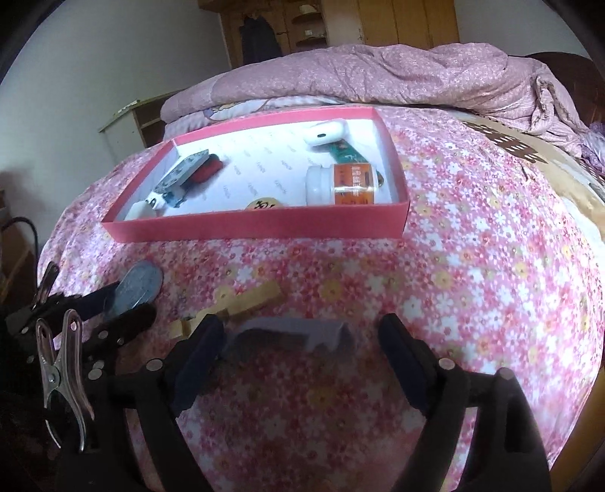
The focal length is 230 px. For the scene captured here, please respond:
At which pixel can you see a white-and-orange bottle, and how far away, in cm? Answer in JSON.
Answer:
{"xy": [341, 186], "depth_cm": 13.0}

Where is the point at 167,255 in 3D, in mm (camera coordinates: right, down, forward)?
(-114, 1, 173)

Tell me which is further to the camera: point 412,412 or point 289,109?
point 289,109

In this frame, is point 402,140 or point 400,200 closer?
point 400,200

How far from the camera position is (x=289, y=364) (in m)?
0.11

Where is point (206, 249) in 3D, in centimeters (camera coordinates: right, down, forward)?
(-7.4, -0.4, 16.8)

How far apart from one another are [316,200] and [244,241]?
6.3 cm

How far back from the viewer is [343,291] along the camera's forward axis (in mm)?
132

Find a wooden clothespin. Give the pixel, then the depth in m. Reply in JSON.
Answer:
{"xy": [241, 307], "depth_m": 0.124}

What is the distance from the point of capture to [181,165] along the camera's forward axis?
0.21 metres

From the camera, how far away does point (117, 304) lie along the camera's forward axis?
5.37 inches

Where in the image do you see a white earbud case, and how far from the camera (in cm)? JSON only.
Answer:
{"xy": [325, 131], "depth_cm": 19.6}

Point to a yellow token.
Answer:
(264, 203)

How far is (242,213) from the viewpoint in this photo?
14.3cm

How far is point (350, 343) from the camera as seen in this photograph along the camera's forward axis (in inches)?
4.48

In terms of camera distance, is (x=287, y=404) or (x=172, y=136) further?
(x=172, y=136)

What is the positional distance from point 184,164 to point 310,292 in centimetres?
19.6

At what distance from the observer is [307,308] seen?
129 mm

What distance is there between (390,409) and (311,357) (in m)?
0.05

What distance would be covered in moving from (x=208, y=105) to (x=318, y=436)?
93.9 cm

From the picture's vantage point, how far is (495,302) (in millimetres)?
105

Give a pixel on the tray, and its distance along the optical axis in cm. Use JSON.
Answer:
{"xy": [264, 226], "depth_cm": 15.3}
